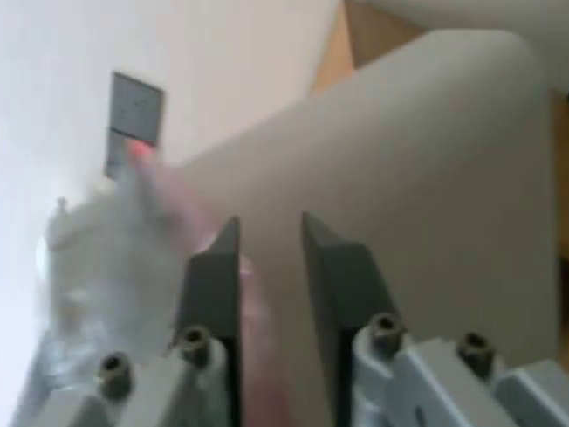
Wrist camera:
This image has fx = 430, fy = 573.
Prompt: Could you estimate how far pixel (50, 169) is from the camera, in millimeters?
Response: 818

Prompt: State how much farther from the camera pixel (1, 199) is than pixel (289, 0). Report lengths in millimeters.
Response: 191

Prompt: Would you say pixel (292, 67) sits under 2000 mm away from the camera? Yes or no?
Response: yes

